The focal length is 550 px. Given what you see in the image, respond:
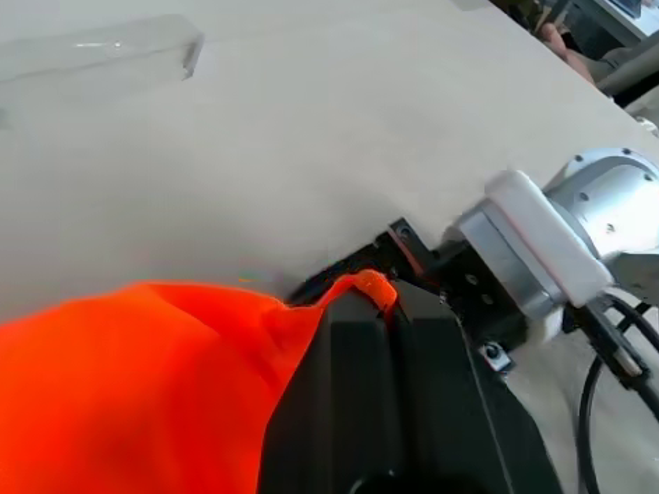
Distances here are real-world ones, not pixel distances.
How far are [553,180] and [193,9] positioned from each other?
0.869 feet

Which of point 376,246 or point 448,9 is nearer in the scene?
point 376,246

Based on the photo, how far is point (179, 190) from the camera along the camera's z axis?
26.6 centimetres

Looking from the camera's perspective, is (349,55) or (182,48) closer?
(182,48)

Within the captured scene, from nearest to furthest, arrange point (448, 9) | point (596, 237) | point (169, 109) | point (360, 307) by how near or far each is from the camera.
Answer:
point (360, 307), point (596, 237), point (169, 109), point (448, 9)

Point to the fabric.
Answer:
[63, 441]

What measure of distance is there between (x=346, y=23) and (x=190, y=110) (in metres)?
0.22

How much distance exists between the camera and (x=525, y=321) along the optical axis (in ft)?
0.68

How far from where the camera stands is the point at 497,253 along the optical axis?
0.20m

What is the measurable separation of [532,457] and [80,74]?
291 millimetres

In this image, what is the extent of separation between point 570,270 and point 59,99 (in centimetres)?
24.1

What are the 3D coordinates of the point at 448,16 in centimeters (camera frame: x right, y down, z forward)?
(13.2, -25.7, 61.5)

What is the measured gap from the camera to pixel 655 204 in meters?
0.24

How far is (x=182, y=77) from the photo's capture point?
32.2cm

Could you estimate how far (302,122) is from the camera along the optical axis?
351mm

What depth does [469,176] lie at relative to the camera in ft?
1.33

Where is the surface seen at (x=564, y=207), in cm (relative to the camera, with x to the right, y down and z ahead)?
(9.8, -1.7, 22.9)

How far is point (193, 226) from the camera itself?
0.26 metres
